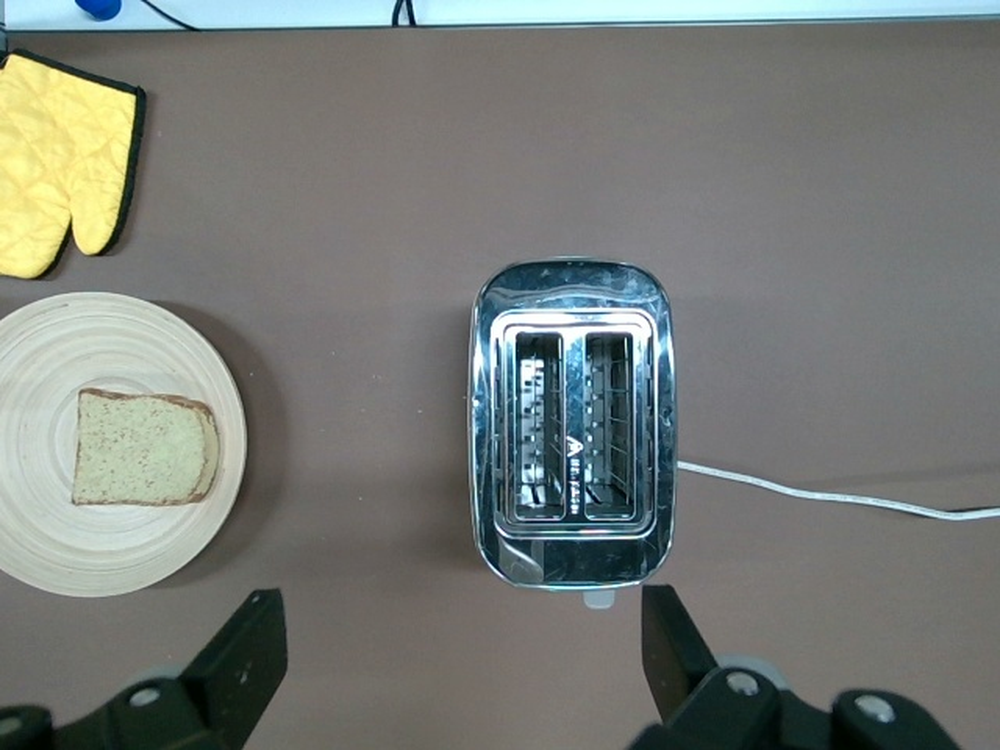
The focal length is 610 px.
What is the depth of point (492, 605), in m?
0.630
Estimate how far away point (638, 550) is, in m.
0.449
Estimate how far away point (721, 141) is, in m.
0.636
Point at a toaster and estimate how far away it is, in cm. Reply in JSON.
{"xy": [572, 422], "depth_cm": 45.3}
